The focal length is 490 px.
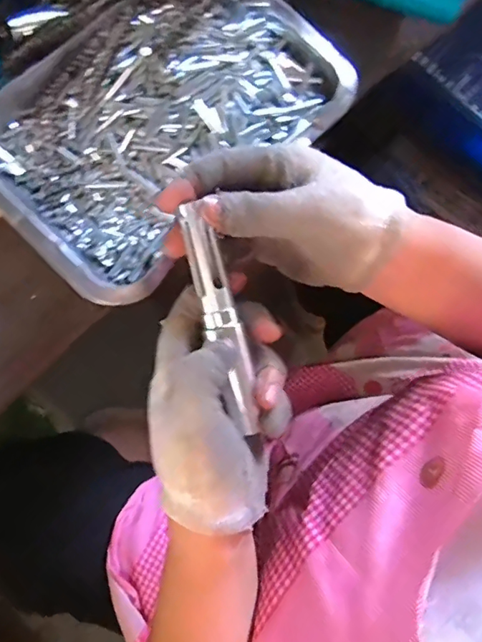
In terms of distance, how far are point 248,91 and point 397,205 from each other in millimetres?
154

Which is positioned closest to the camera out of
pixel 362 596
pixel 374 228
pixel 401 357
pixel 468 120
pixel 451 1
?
pixel 362 596

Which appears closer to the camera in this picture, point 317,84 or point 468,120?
point 317,84

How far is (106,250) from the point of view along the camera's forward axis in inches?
13.12

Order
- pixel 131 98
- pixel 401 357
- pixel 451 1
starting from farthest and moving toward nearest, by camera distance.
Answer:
pixel 401 357, pixel 451 1, pixel 131 98

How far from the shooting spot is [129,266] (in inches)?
13.07

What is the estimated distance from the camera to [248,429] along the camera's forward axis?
270 millimetres

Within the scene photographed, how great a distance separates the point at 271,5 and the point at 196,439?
0.323 metres

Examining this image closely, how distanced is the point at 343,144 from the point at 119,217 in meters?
0.550

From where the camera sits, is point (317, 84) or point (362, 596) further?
point (317, 84)

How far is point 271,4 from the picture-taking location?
0.364 metres

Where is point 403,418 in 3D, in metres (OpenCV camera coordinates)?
(0.094, 0.057, 0.295)

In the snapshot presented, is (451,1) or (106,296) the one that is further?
(451,1)

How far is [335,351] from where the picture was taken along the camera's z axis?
544mm

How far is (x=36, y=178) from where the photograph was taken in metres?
0.341

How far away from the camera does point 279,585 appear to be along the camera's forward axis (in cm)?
27.1

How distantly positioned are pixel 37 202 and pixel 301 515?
27.0 centimetres

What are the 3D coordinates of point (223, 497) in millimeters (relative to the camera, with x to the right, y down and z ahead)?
(-8, 84, 236)

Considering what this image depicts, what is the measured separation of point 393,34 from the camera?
0.425 metres

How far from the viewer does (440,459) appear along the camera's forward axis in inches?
9.99

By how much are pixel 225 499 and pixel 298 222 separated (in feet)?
0.463

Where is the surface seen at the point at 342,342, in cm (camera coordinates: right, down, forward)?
(11.0, 2.3, 54.6)

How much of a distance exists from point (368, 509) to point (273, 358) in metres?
0.092
